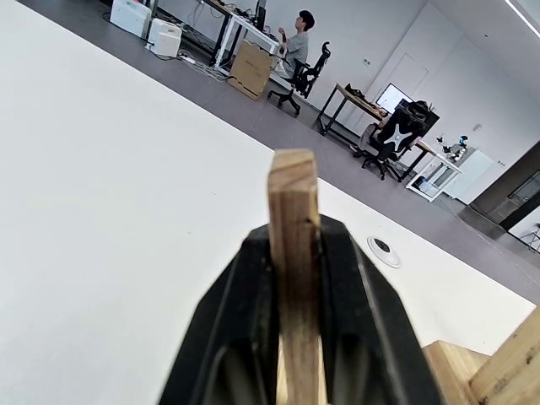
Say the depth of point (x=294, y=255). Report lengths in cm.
About 6.8 cm.
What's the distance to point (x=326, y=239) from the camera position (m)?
About 0.069 m.
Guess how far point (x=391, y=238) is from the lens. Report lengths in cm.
About 48.9 cm.
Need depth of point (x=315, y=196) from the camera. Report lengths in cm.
About 6.6 cm.
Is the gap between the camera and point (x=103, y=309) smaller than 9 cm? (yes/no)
No.
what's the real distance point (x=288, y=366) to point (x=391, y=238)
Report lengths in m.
About 0.454 m.
